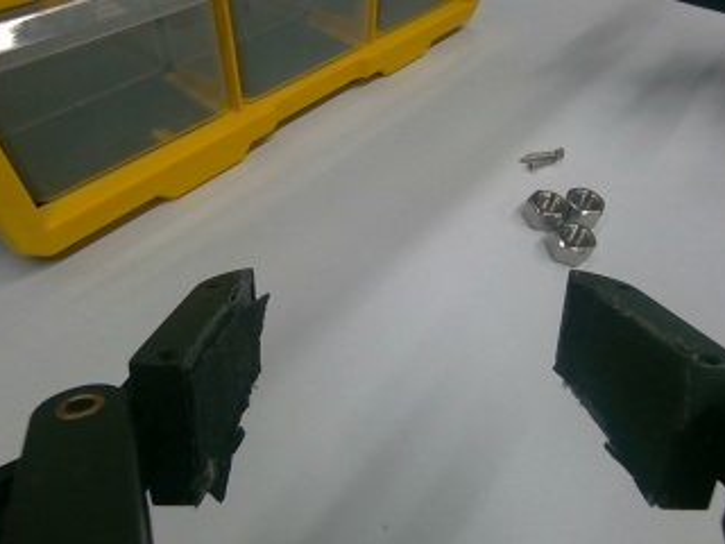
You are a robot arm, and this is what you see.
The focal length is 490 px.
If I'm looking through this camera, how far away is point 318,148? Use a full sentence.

From the viewpoint of this photo, point 318,148 is 12.2 inches away.

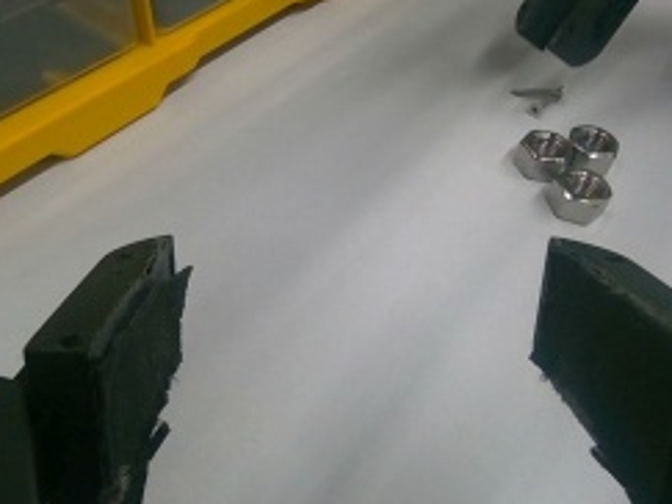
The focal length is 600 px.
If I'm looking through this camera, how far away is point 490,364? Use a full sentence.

From the viewpoint of this photo, point 490,364 is 8.1 inches away.

